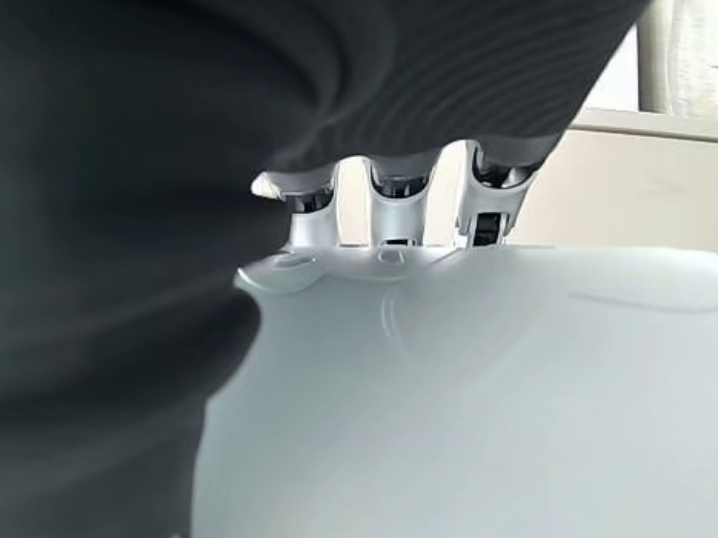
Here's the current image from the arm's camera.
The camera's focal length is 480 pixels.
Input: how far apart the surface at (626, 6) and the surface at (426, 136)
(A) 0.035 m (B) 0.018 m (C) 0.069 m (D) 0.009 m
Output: (A)
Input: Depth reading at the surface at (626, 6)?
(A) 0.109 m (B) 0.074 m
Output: (B)
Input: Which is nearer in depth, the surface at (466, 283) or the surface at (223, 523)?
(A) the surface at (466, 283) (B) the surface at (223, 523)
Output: (B)
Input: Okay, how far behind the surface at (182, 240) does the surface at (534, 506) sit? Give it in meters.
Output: 0.021 m
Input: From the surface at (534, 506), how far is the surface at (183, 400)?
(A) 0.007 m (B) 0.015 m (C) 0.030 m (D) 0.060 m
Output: (D)
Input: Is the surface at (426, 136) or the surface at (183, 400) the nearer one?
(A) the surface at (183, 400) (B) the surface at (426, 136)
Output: (A)
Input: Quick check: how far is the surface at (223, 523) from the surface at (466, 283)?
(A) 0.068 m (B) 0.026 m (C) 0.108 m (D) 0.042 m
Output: (A)
